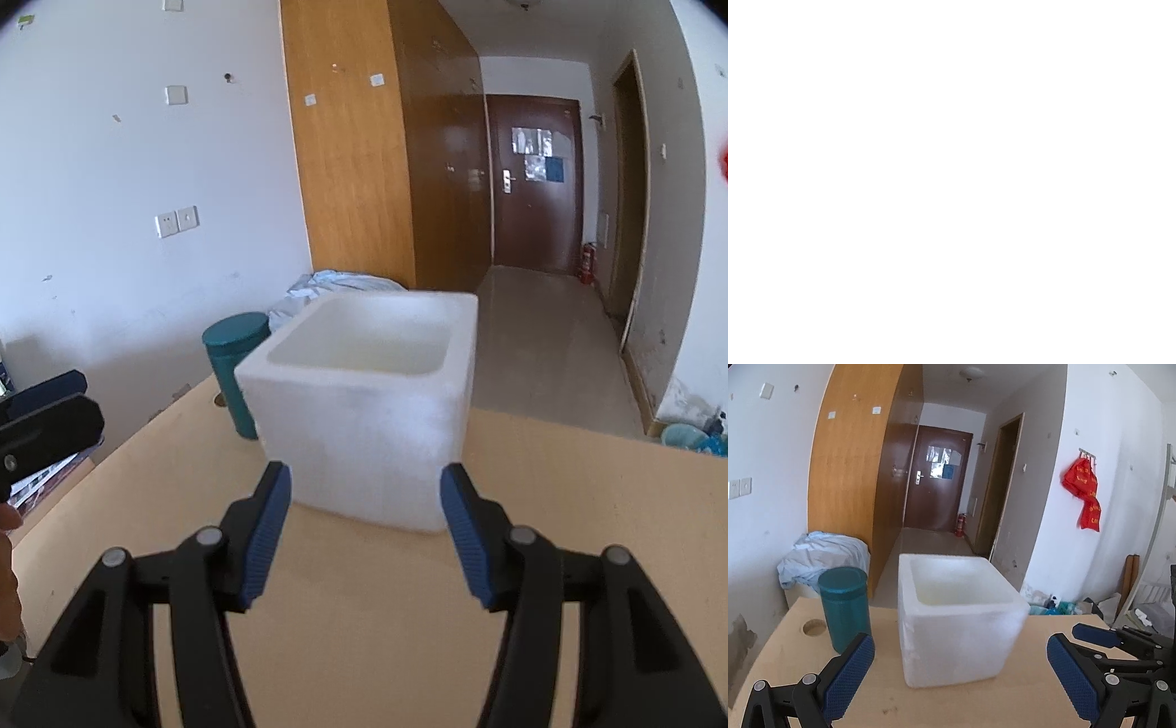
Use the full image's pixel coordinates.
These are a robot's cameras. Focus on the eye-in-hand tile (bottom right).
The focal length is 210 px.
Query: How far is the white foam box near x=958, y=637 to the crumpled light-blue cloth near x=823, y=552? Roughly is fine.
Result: Just about 131 cm.
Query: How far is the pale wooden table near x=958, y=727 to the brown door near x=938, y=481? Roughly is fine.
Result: Just about 390 cm.
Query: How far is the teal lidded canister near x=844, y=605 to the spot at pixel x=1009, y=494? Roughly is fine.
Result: Just about 217 cm.
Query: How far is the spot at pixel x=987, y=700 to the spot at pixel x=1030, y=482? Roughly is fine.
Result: Just about 181 cm.
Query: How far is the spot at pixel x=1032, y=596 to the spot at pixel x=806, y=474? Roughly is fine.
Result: Just about 215 cm.
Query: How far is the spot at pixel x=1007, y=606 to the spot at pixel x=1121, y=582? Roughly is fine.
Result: Just about 257 cm.
